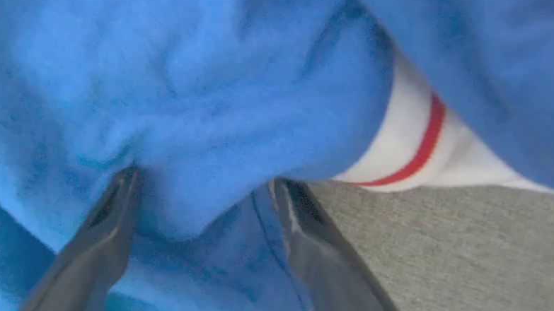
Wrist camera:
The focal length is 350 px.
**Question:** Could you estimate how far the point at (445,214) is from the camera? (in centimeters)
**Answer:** 12.7

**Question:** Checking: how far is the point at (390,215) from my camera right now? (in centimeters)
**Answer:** 12.8

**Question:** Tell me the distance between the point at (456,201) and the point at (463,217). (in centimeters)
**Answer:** 0.6

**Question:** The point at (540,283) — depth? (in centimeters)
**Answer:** 12.7

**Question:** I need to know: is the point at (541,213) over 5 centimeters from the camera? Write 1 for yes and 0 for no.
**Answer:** 1

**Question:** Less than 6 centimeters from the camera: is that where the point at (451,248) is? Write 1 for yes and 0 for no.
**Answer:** 0

